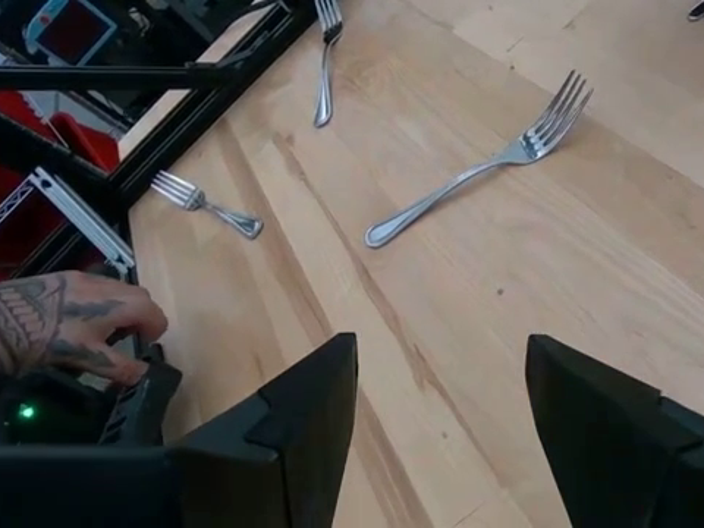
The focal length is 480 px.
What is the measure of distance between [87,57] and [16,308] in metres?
2.333

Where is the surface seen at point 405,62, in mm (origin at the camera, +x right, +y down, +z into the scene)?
(51, -191, 445)

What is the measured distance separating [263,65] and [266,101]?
2.46 inches

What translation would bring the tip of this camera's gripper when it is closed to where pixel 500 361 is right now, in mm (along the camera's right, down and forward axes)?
(66, 38, 163)

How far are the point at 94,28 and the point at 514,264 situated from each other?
248.5 cm

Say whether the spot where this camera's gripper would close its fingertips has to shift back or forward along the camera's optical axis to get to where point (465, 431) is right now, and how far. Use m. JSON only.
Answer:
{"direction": "forward", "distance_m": 0.158}

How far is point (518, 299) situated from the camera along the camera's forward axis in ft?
0.919

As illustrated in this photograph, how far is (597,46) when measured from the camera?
32.3 cm

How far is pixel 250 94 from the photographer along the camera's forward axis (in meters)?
0.598

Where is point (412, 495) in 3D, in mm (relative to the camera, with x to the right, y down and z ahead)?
(35, 133, 269)

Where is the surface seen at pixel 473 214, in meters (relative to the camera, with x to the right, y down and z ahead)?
(0.085, -0.034, 0.326)

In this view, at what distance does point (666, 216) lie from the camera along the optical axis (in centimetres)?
24.8

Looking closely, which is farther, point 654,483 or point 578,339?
point 578,339

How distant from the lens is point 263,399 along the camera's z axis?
7.2 cm

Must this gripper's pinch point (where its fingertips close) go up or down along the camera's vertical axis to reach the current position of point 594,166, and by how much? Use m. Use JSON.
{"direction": "up", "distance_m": 0.081}

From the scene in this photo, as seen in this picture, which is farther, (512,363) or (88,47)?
(88,47)

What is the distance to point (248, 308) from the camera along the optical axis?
0.424 m

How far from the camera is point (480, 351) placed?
281 millimetres

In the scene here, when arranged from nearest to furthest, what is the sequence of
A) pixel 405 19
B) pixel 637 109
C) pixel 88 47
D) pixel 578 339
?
pixel 578 339 → pixel 637 109 → pixel 405 19 → pixel 88 47

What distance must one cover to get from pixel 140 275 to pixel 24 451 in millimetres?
564

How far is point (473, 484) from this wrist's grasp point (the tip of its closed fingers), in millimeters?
181

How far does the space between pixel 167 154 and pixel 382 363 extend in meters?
0.443

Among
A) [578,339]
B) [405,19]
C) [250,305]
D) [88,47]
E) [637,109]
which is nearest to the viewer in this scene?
[578,339]

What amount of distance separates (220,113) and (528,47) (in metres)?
0.393

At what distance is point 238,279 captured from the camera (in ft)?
1.478

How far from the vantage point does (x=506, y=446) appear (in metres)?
0.249
